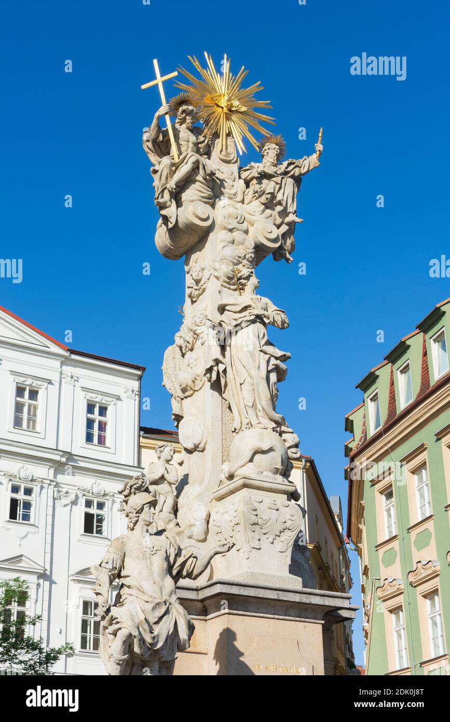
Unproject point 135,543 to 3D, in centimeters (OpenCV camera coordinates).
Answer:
(-67, 136, 693)

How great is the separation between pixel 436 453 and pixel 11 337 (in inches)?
602

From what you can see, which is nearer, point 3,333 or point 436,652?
point 436,652

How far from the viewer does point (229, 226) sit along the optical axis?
10.2 m

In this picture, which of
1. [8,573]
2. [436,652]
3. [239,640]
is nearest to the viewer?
[239,640]

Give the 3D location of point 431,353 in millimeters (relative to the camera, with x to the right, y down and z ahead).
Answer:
(5631, -205, 25391)

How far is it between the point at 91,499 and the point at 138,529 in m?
24.1

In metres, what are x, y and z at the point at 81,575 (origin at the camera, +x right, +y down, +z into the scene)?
(-4.40, 6.59, 28.55)

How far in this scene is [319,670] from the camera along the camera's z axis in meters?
7.85

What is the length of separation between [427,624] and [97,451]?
13.3m

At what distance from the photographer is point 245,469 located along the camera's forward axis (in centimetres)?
857

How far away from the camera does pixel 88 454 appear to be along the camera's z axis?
31375mm

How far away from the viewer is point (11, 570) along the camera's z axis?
90.5 feet

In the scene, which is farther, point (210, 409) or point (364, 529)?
point (364, 529)

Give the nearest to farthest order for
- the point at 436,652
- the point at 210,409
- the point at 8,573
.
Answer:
the point at 210,409 < the point at 436,652 < the point at 8,573

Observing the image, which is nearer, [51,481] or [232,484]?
[232,484]

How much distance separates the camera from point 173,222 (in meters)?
10.1

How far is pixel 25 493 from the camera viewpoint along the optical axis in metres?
29.5

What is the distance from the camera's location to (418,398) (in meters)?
25.0

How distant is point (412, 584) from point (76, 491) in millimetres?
11993

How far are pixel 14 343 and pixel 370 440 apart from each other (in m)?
12.3

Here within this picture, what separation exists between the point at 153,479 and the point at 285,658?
6.94ft

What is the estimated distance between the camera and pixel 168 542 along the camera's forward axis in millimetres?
6984
